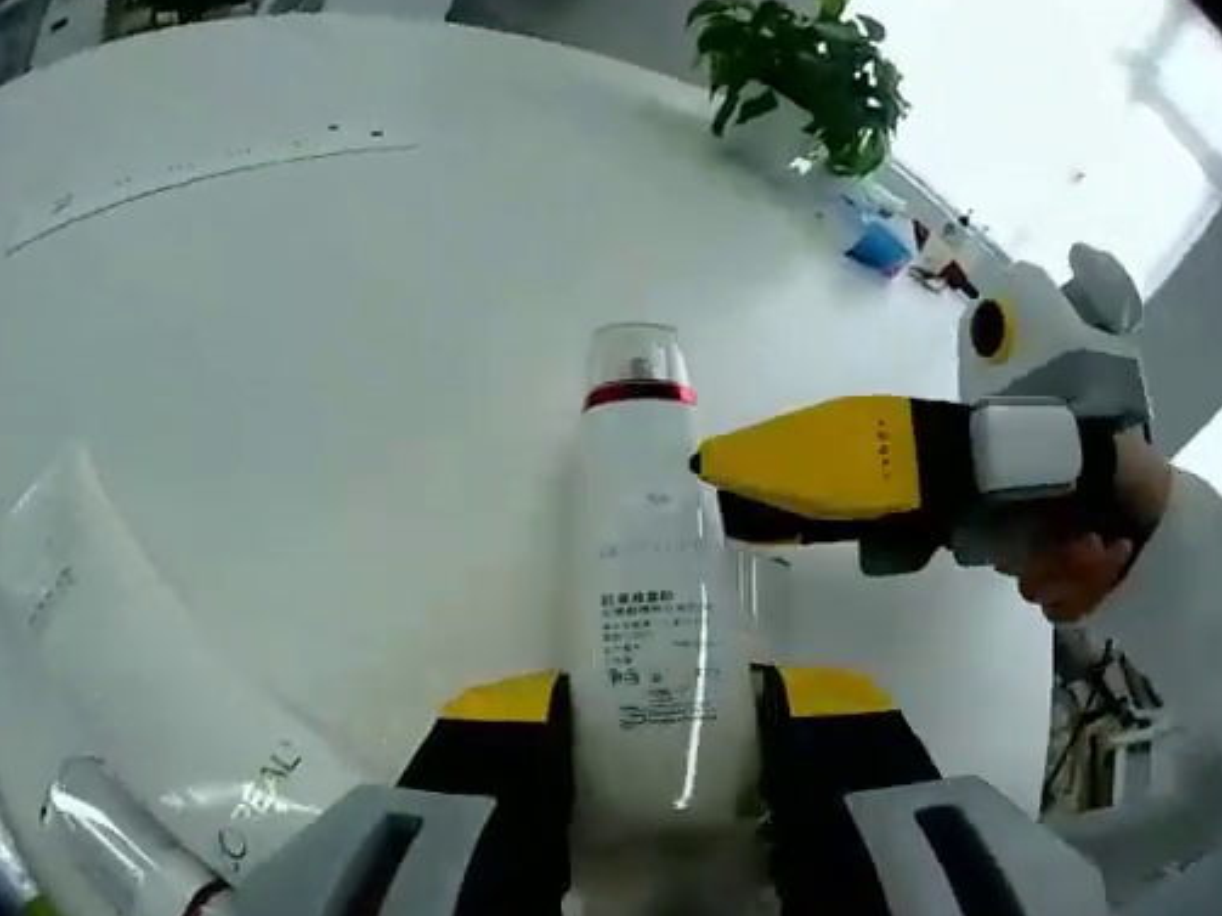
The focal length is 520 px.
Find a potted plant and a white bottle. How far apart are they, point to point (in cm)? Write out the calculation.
Potted plant: pixel (790, 76), depth ~ 58.6 cm
White bottle: pixel (662, 666), depth ~ 9.1 cm
Gap in the image plane ~ 58.0 cm
Depth gap = 58.6 - 9.1 = 49.5 cm
Distance = sqrt(gap in the image plane**2 + depth gap**2) = sqrt(58.0**2 + 49.5**2) = 76.3 cm
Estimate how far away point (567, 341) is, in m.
0.23
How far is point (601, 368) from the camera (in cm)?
15.4
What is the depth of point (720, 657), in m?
0.09
